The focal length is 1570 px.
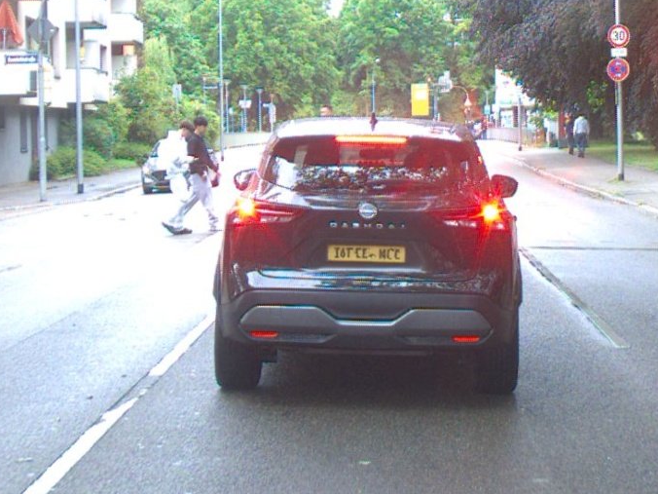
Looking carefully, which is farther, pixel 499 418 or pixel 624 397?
pixel 624 397

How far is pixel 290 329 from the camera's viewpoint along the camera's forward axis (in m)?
8.89

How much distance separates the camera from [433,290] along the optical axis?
8745mm

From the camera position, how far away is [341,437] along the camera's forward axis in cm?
844

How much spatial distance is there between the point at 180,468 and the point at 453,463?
1.35 m

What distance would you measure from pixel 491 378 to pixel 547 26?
49616mm

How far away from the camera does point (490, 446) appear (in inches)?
315

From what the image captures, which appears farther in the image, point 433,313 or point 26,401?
point 26,401

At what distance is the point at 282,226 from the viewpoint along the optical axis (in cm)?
906

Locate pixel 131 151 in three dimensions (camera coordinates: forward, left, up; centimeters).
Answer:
(6769, 841, 391)

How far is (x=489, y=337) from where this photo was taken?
888 cm

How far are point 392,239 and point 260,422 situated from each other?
47.6 inches

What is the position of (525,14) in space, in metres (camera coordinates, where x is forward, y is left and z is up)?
(66.39, -8.37, 9.48)

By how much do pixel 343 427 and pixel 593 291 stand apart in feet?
24.9

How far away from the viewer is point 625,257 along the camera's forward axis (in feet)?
65.6

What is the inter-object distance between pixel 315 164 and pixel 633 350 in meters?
3.56

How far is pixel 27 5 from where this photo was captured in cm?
4886

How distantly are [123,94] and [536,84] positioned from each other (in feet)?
59.8

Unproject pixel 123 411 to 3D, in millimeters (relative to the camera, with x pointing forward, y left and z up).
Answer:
(8801, 1127, -854)

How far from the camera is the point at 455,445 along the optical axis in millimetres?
8093
